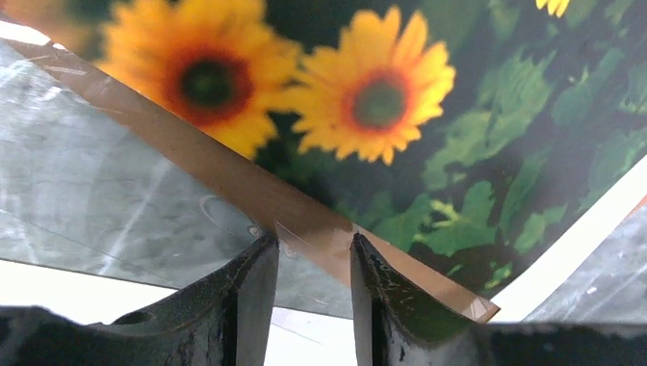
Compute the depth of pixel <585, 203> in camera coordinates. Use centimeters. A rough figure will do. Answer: 19 cm
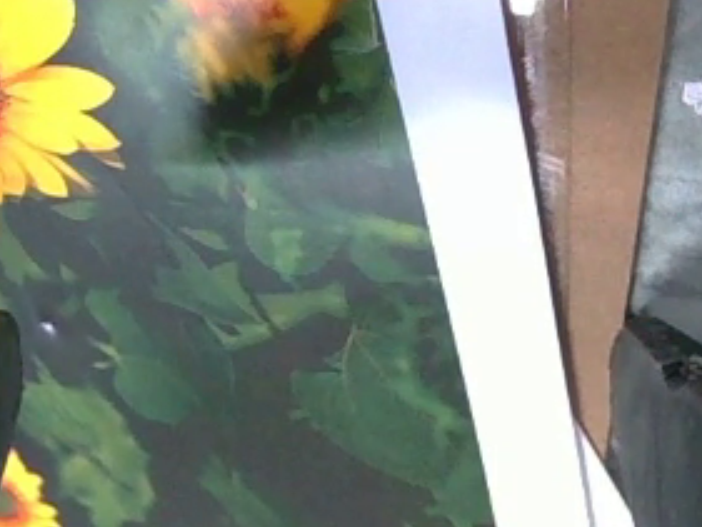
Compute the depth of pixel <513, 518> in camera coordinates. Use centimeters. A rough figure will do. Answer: 18 cm
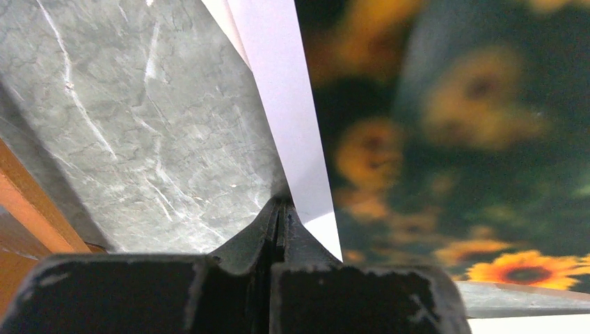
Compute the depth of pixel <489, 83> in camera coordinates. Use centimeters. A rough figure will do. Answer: 8 cm
